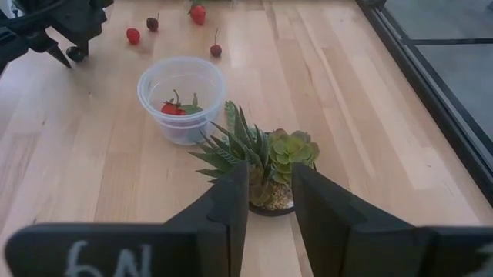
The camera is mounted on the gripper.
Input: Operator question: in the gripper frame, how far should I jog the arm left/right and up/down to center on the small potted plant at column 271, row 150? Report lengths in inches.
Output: right: 0.7, then down: 2.1
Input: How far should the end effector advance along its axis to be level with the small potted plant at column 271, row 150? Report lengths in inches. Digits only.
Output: 6.1
